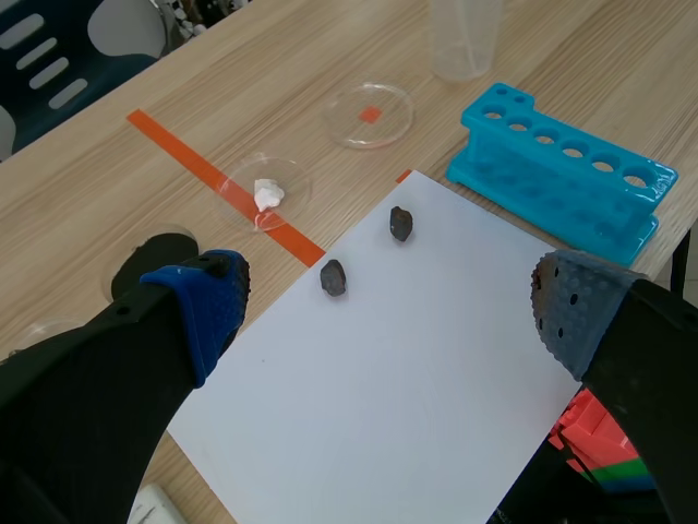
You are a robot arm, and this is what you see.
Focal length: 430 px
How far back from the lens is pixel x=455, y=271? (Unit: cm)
34.1 centimeters
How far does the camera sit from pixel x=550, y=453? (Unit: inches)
11.2 inches
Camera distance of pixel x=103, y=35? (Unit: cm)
159.8 centimeters
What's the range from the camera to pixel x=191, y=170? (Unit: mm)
442 millimeters
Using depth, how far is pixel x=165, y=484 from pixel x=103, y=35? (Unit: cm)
185.6 centimeters
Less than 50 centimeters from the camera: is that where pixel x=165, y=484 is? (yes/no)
yes
